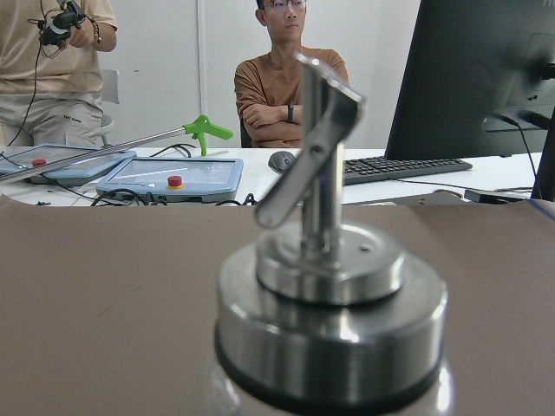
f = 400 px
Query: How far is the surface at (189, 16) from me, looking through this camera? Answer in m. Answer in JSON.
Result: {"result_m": 2.213}
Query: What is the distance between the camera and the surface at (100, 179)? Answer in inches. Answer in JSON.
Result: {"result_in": 34.5}
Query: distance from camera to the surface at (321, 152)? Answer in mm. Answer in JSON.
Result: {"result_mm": 165}
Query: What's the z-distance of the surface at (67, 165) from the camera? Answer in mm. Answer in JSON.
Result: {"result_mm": 921}
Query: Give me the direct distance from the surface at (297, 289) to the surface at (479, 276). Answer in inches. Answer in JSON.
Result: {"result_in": 13.4}
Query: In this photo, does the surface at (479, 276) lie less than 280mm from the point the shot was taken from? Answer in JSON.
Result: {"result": false}
